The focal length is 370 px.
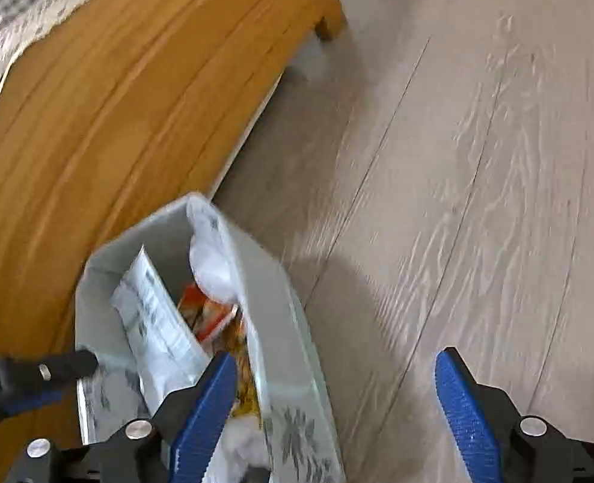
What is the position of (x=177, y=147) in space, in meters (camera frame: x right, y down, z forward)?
(-0.152, -0.119, 0.443)

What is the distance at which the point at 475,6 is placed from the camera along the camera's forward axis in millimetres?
576

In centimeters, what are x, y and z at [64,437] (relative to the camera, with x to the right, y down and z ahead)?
(-31.2, 24.5, 36.2)

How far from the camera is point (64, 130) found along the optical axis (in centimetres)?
30.1

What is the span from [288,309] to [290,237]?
0.194 m

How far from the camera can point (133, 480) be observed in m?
0.063

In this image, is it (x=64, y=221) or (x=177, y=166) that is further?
(x=177, y=166)

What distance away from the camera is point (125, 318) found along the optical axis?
38.1 cm

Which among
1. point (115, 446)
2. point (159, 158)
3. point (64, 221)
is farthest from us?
point (159, 158)

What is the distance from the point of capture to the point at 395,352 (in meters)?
0.396

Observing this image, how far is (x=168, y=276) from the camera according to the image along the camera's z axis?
0.420m

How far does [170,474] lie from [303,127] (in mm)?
575

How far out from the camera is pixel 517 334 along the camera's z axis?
34.7cm

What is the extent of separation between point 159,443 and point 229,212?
0.509 meters

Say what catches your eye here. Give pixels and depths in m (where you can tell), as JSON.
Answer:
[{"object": "bin", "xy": [293, 342], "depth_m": 0.302}, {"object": "orange wooden cabinet", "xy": [130, 101], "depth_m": 0.359}, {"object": "grey checked cloth", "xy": [39, 0]}]

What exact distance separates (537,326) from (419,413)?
16.5 centimetres

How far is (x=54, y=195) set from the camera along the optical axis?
0.314 m

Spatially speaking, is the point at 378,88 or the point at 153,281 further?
the point at 378,88
